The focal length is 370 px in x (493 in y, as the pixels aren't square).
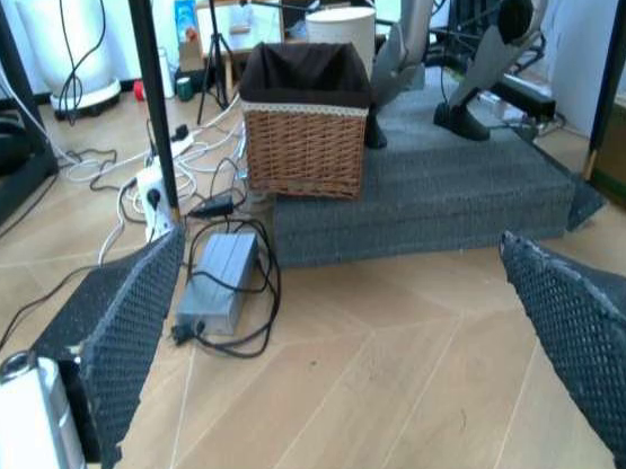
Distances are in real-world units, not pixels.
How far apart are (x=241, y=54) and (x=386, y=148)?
134.6 centimetres

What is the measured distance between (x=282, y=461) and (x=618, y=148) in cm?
111.4

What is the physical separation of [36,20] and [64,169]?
757 mm

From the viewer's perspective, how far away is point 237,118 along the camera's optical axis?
186.9cm

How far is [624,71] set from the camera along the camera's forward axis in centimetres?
121.2

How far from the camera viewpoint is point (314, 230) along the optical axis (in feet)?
3.080

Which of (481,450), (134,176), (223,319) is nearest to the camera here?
(481,450)

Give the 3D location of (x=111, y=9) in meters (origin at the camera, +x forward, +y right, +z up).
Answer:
(2.276, -1.299, 1.086)

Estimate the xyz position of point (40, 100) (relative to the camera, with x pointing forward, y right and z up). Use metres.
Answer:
(2.407, -1.868, 0.686)

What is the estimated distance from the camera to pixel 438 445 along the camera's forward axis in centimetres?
62.4

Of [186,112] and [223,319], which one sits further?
[186,112]

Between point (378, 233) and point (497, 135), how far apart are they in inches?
21.11

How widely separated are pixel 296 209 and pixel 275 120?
0.180 meters

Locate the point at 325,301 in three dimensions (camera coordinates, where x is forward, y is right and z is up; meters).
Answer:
(0.881, 0.029, -0.120)

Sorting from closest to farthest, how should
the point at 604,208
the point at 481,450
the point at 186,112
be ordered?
the point at 481,450 → the point at 604,208 → the point at 186,112

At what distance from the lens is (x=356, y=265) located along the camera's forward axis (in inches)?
38.06

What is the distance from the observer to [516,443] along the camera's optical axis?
0.616 m

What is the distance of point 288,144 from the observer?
901 mm

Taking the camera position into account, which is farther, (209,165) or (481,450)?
(209,165)

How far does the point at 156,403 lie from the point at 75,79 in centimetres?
189.8

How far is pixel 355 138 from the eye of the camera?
0.901 m

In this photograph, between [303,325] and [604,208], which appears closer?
[303,325]

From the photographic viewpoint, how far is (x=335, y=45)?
119.5cm
